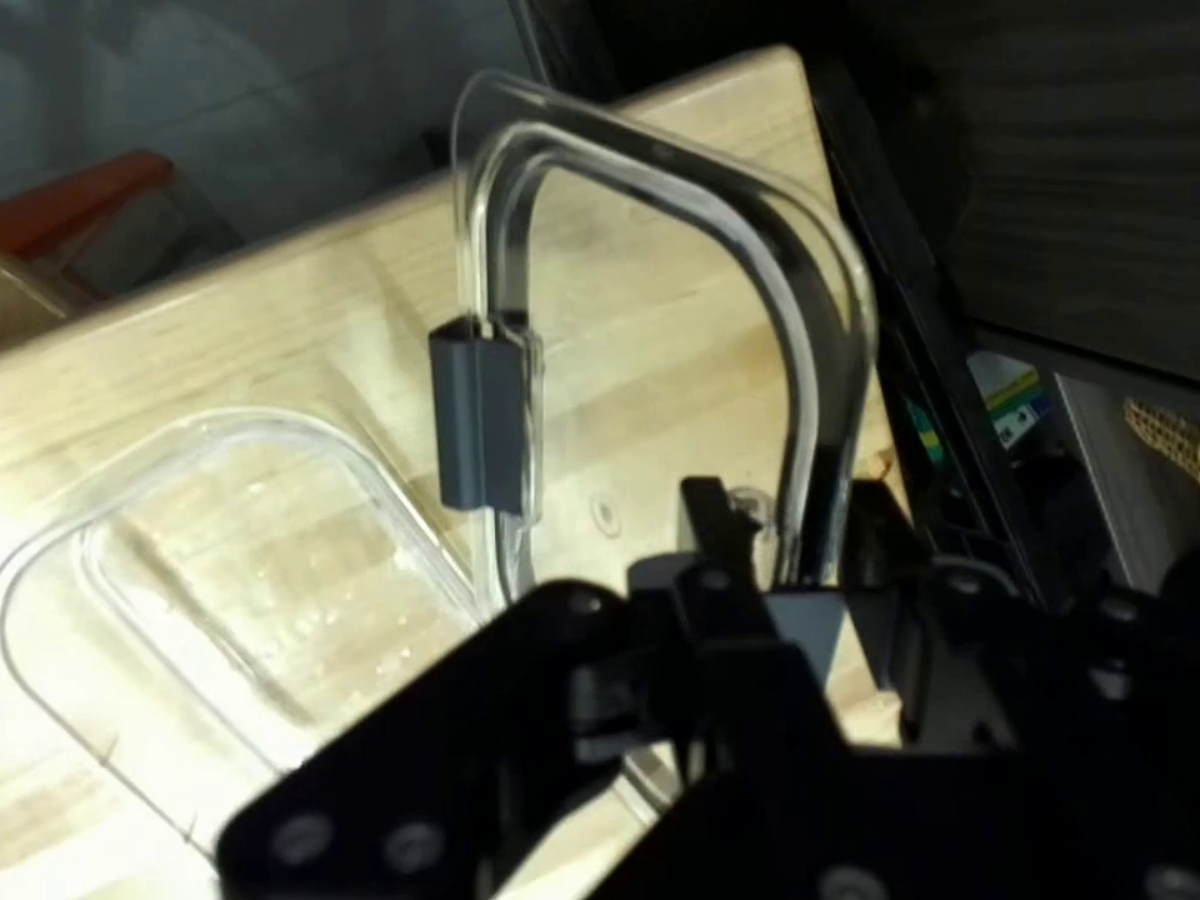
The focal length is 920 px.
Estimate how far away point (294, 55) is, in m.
1.11
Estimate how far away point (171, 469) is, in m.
0.32
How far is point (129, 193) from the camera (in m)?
0.99
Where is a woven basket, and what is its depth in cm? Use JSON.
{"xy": [1179, 439], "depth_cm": 68.1}
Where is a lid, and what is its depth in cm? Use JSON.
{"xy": [234, 595], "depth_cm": 34.3}
